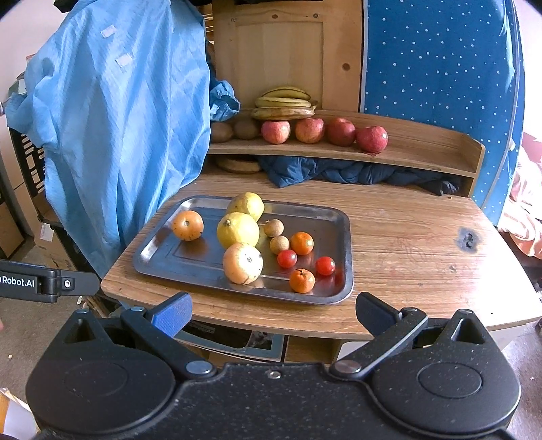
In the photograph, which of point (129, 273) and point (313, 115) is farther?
point (313, 115)

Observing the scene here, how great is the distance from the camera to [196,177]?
0.540 metres

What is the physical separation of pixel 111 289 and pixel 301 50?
587mm

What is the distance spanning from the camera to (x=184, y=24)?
37.5 centimetres

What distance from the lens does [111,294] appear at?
286 millimetres

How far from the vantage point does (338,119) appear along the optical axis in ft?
1.620

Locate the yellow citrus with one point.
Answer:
(238, 230)

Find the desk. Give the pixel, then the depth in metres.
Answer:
(423,244), 0.354 metres

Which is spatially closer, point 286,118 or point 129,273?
point 129,273

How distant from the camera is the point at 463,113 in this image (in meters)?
0.433

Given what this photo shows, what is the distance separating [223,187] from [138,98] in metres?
0.250

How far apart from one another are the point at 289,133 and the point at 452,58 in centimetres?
44.0

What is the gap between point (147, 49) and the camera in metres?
0.321

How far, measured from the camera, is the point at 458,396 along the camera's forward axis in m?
0.036

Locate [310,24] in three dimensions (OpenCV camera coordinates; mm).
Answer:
(81, -459, 414)

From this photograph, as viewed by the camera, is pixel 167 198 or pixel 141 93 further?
pixel 167 198

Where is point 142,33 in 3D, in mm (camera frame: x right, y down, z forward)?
(-229, -349, 295)

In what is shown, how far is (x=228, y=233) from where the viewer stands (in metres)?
0.321

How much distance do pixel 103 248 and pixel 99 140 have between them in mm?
206
